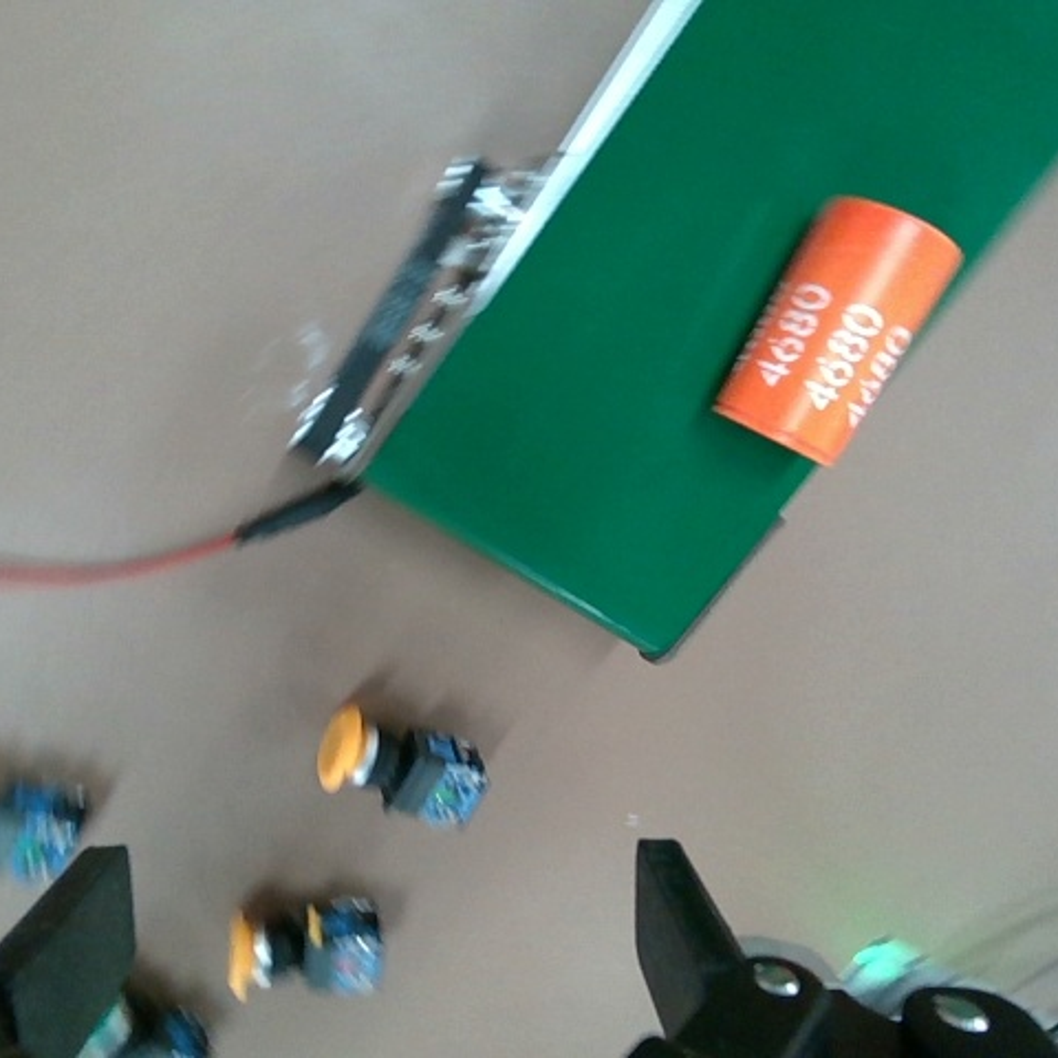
Exceeds 3cm in width: the yellow-capped buttons? (yes/no)
yes
How long is the yellow-capped buttons, measured along its longest visible side (cm)? Round it. Number only.
8
please estimate depth for the yellow-capped buttons
Use cm. Round it. Number only.
42
